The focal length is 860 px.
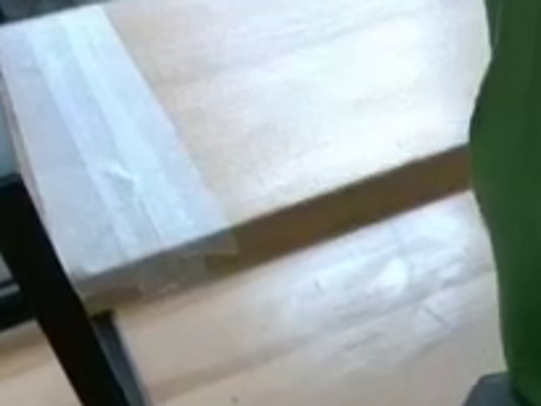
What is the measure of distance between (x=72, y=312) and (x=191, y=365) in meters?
0.192

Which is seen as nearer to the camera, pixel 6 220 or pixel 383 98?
pixel 6 220

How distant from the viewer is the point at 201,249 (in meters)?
0.231

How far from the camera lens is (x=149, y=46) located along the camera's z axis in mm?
342

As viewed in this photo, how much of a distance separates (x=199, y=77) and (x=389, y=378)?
15.3 centimetres

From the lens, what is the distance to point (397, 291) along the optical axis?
0.421 meters

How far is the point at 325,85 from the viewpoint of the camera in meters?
0.290

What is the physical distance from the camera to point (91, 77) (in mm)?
326

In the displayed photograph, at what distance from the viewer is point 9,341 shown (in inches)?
17.90

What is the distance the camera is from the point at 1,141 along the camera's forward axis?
221 mm

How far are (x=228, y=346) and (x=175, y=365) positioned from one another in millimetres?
25

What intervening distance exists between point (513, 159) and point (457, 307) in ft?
1.062

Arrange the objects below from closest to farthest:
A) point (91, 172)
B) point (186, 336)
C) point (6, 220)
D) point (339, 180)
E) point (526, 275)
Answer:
point (526, 275) → point (6, 220) → point (339, 180) → point (91, 172) → point (186, 336)

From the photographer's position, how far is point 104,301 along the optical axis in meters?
0.229

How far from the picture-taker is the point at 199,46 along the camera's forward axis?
33.5cm

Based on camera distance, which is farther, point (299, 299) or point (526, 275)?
point (299, 299)

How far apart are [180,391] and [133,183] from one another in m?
0.165

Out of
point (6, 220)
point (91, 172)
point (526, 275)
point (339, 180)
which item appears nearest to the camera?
point (526, 275)

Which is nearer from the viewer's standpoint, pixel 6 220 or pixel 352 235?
pixel 6 220

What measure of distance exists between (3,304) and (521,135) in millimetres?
406

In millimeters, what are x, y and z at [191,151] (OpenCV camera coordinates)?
(-22, -15, 268)

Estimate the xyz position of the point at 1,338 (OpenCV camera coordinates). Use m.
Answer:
(-0.129, 0.068, 0.458)

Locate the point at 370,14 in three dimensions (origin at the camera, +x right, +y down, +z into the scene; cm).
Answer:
(3.9, -7.2, 33.4)
